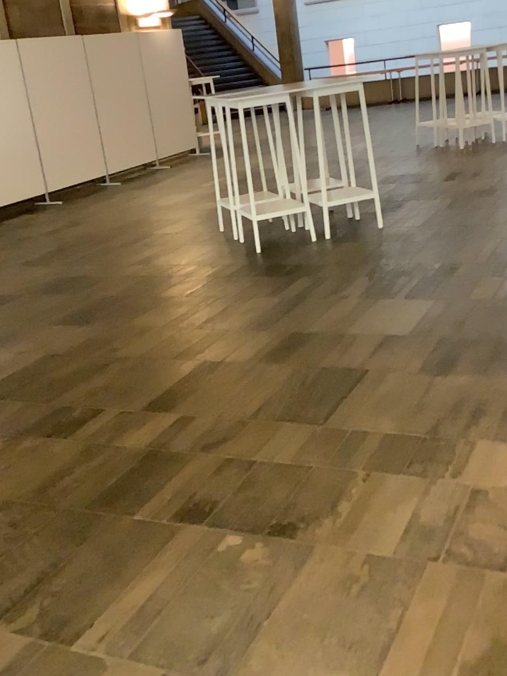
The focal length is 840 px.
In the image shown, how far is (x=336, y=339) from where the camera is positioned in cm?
430

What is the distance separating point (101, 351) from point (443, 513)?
2385 millimetres

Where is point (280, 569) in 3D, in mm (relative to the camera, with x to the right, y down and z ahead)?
(80, 677, 2536)

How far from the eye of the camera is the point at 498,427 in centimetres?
318

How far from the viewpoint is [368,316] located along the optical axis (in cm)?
459

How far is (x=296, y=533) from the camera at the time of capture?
2.70m

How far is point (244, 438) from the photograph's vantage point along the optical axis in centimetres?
338

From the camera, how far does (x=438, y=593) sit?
233 cm

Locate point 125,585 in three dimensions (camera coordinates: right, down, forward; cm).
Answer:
(-37, 72, 256)

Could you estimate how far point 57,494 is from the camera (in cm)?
314

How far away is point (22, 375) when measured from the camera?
4362 mm

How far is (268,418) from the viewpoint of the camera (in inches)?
139

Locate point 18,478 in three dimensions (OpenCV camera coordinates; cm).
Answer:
(-89, 53, 330)
